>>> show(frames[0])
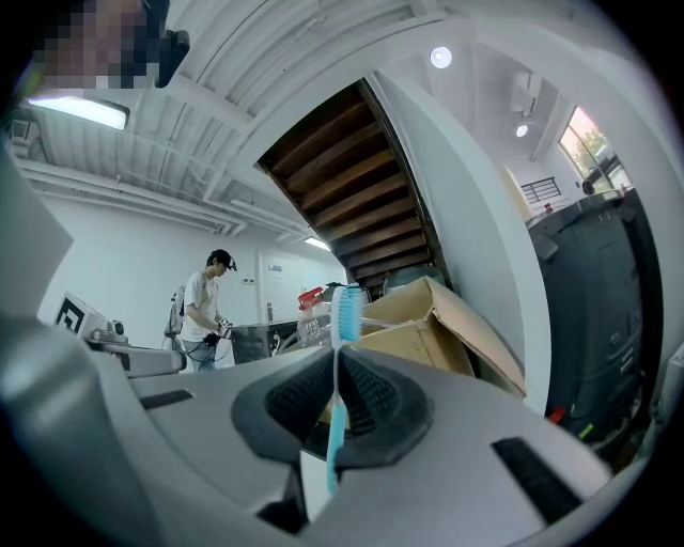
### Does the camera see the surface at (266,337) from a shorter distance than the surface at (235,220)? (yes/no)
yes

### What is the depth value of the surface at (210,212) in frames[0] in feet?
approximately 5.8 feet

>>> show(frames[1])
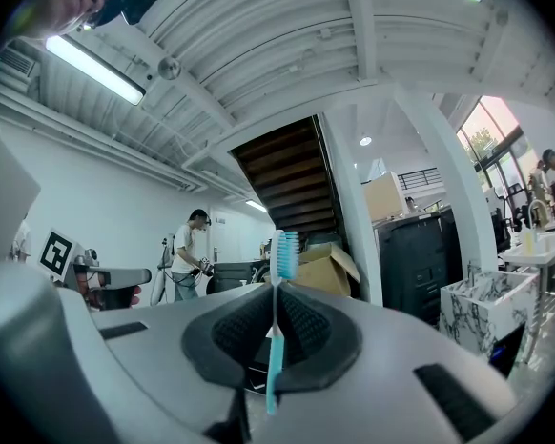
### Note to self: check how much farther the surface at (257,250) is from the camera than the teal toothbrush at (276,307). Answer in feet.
approximately 14.3 feet

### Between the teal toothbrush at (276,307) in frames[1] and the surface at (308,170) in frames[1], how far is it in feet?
approximately 7.4 feet

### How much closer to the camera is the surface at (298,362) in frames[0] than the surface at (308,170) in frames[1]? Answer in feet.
6.7 feet

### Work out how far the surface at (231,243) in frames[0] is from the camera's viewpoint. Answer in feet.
approximately 7.8 feet

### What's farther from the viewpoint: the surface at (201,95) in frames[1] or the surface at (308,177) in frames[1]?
the surface at (308,177) in frames[1]

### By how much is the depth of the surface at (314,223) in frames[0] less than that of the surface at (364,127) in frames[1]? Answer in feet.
5.7 feet

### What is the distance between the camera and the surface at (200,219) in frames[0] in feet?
approximately 6.3 feet

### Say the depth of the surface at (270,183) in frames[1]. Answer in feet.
approximately 8.0 feet

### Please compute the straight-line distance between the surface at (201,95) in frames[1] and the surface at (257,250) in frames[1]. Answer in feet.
approximately 13.2 feet

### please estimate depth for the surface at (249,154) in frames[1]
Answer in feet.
approximately 6.8 feet

